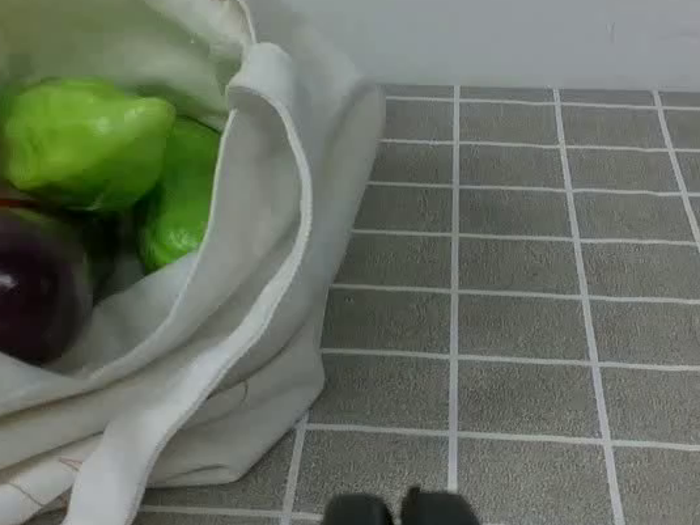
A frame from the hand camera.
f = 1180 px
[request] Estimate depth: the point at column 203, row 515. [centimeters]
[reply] 35.0 cm
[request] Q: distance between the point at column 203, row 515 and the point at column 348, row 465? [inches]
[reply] 1.9 in
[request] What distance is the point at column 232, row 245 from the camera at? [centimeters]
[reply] 32.9 cm
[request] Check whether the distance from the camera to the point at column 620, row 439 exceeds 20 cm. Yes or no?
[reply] yes
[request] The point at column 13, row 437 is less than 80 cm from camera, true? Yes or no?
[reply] yes
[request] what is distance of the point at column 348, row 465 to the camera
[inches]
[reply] 14.5 in
